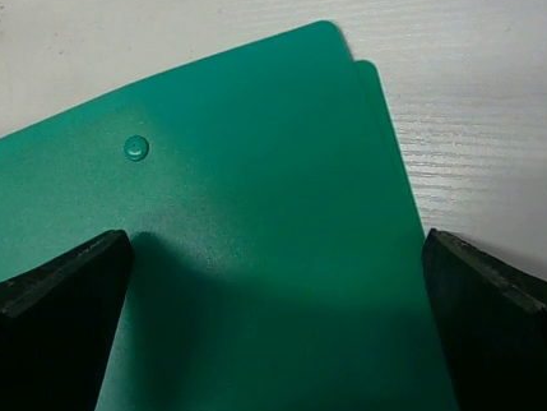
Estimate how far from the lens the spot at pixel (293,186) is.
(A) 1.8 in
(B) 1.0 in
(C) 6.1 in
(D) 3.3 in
C
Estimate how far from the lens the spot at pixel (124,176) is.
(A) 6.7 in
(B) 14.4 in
A
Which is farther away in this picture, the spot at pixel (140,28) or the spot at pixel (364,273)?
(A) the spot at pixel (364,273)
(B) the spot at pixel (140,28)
B
